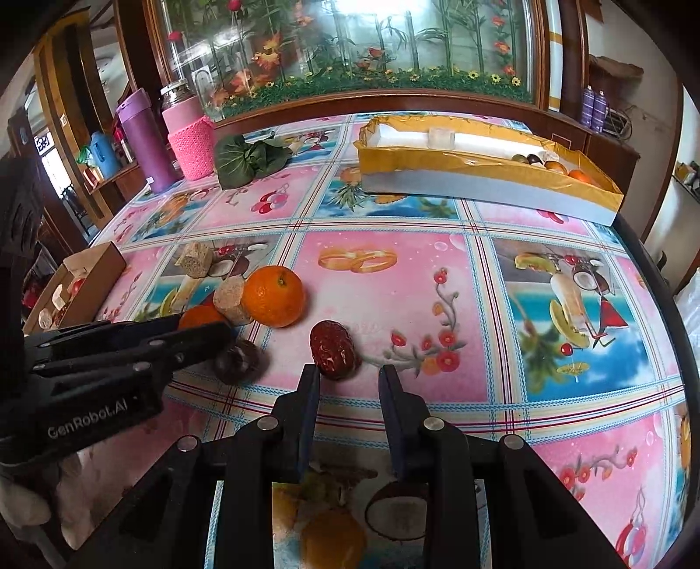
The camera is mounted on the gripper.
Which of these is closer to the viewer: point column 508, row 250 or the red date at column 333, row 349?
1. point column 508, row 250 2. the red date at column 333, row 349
2.
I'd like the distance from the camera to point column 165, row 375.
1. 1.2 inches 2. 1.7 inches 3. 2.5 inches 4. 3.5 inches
4.
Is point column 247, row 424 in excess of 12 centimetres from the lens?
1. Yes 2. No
2.
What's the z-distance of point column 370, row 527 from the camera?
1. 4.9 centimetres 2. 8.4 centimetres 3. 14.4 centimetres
2.
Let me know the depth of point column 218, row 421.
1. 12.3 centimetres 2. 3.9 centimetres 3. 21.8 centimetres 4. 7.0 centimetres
1.
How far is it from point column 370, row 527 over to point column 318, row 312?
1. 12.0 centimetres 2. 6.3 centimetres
1.
